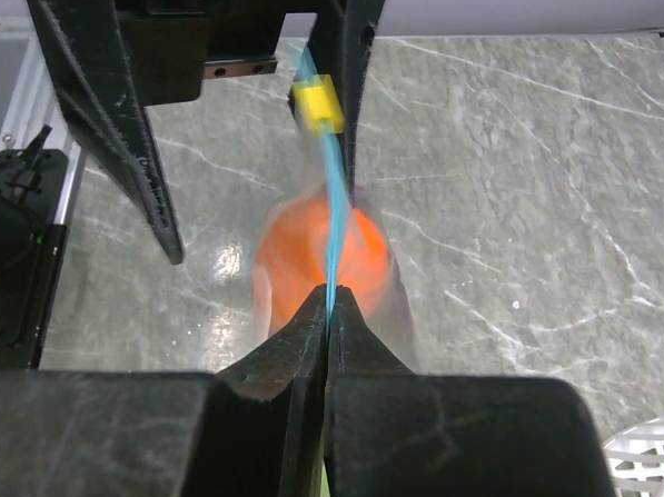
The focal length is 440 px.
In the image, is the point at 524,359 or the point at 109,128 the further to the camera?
the point at 524,359

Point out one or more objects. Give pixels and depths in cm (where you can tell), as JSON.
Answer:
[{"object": "yellow slider", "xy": [317, 103], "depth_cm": 19.2}, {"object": "teal zip strip", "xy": [332, 245]}]

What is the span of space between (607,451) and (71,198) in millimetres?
540

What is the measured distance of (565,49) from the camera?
50.2 centimetres

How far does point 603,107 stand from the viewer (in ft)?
1.549

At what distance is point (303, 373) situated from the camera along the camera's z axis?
7.7 cm

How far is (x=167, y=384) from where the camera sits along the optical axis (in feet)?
0.111

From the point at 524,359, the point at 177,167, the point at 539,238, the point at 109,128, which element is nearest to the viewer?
the point at 109,128

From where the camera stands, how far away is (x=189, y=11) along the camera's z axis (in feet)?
0.549

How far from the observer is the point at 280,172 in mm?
454

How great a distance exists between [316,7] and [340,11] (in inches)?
0.90

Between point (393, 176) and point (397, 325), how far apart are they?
0.505ft

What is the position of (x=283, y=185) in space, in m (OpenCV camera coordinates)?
(-0.050, -0.065, 0.449)

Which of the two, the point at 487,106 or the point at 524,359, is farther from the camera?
the point at 487,106

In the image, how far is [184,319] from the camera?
40.4cm

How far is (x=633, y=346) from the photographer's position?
15.06 inches

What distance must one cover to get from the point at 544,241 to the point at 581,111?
169mm

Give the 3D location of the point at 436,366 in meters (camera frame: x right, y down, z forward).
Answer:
(0.092, 0.104, 0.383)
